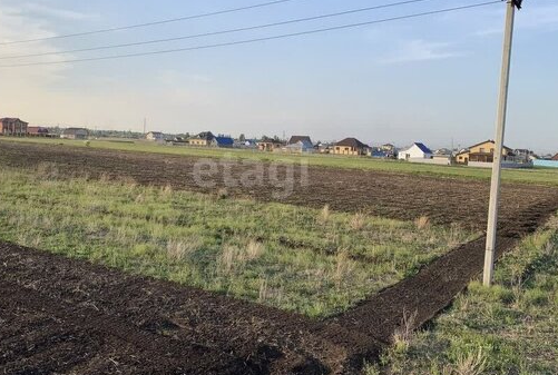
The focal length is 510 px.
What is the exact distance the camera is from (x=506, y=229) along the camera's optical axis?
18.1 metres

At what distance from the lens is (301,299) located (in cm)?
795

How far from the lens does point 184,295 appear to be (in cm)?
759

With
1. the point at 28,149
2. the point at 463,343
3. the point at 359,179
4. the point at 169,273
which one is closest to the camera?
the point at 463,343

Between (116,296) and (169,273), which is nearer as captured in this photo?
(116,296)

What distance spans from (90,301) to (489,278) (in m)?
6.95

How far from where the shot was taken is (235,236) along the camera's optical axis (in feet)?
43.7

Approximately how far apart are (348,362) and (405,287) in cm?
391

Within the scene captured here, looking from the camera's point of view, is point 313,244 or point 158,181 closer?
point 313,244

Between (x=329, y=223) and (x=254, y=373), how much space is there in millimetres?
12197

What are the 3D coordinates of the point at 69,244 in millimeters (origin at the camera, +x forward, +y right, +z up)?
(10646, -4469, -1213)

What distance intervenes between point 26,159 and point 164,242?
1463 inches

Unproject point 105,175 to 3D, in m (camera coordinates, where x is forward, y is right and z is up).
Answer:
(30.72, -10.63, 0.75)

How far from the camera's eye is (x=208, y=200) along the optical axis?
2136 cm

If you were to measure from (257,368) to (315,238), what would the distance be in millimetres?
8656

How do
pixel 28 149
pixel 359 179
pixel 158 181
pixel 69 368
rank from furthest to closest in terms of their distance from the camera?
pixel 28 149 > pixel 359 179 > pixel 158 181 > pixel 69 368

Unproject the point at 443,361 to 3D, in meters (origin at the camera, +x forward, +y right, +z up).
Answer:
(5.89, 1.88, -1.99)

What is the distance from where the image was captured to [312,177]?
46.1m

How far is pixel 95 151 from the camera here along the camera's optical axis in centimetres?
7221

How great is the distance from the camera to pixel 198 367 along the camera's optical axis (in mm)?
5129

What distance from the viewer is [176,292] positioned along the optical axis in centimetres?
773

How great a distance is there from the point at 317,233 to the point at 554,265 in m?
5.96

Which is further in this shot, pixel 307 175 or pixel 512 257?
pixel 307 175
